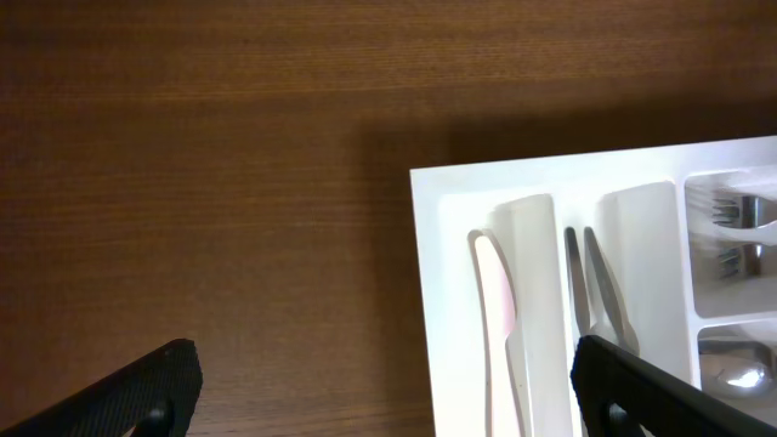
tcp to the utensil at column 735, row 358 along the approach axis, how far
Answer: roughly 0.147 meters
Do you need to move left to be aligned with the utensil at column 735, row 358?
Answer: no
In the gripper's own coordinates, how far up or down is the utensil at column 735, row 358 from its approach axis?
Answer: down: 0.151 meters
